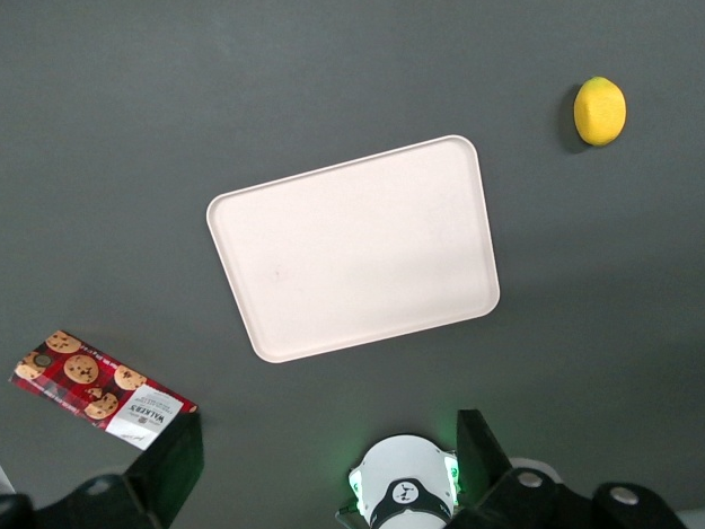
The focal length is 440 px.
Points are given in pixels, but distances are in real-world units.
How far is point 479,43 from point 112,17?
46.2 centimetres

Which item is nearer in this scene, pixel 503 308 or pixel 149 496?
pixel 149 496

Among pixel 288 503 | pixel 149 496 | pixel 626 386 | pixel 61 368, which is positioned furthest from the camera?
pixel 288 503

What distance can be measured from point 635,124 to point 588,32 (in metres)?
0.137

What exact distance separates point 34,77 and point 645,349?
95.1 centimetres

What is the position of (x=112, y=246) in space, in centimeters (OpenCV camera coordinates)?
(-34.7, -2.6, 63.5)

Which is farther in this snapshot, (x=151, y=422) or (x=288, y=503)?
(x=288, y=503)

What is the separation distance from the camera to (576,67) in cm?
56.0

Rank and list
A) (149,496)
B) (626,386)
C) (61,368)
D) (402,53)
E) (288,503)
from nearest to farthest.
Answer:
(149,496)
(402,53)
(61,368)
(626,386)
(288,503)

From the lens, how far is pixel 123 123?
587 mm

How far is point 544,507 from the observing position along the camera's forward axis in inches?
3.61

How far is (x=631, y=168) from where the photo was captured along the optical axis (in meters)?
0.594

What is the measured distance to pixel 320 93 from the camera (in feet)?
1.879

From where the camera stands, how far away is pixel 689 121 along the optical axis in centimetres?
57.6

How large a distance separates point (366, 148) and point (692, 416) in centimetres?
68.5

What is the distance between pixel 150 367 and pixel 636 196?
76.6cm

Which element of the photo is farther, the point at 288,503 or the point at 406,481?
the point at 288,503

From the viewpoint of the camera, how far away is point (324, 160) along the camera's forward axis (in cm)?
59.6

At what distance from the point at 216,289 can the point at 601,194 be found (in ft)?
1.866

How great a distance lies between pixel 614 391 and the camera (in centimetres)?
69.1

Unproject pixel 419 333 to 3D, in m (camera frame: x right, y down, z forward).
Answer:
(0.102, 0.105, 0.666)

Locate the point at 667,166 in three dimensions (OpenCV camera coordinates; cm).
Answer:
(43.2, -13.5, 59.3)

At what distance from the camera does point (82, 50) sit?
0.563 metres
